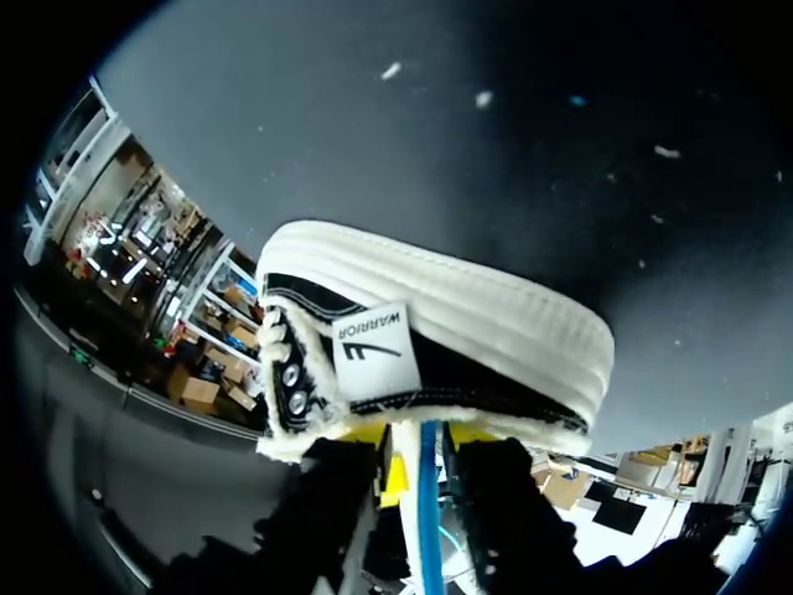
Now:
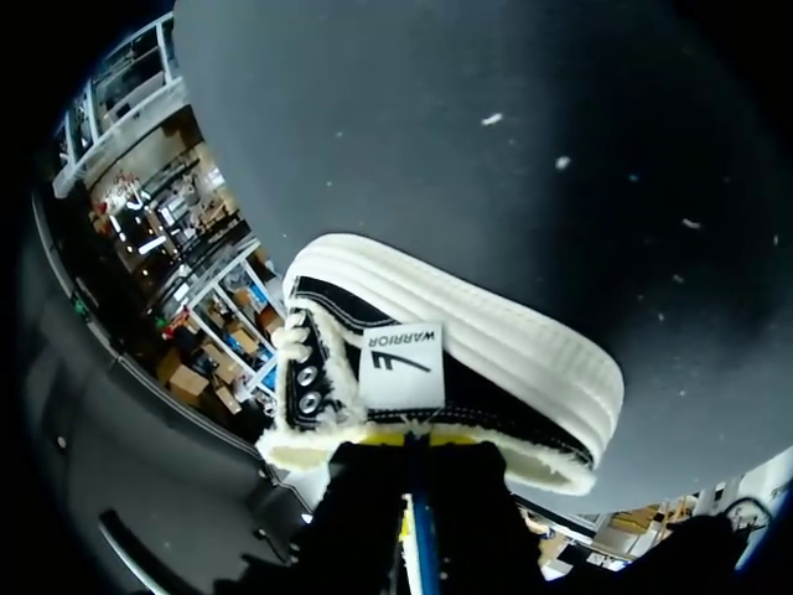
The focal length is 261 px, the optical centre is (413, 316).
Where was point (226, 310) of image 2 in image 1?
[220, 311]
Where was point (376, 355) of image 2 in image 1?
[347, 346]
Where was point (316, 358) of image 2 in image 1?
[296, 356]
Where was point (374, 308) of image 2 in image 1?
[339, 295]
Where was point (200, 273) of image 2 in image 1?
[187, 283]
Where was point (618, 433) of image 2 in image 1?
[613, 387]
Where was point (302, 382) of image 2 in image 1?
[288, 382]
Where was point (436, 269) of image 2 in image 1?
[395, 242]
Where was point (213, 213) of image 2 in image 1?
[187, 222]
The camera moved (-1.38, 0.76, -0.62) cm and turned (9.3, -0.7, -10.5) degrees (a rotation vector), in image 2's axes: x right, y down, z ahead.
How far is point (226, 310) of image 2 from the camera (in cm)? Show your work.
Match in image 1: (220, 311)
Lens distortion: too large to triangulate
Depth by eye ≈ 222.4 cm
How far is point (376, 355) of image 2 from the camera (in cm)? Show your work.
Match in image 1: (347, 346)
Lens distortion: small
Without the rotation = (347, 346) rotated by (-9.3, 0.7, 10.5) degrees = (340, 377)
Parallax in x = 340 - 376 = -36 px
Pixels from centre = 340 - 413 = -73 px
Depth = (focal length * move right - pixels from centre * move ahead) / parallax = (261 * (-1.38) - (-73) * (-0.62)) / (-36) = (-360.18 - 45.26) / (-36) = -405.44 / (-36) = 11.3 cm
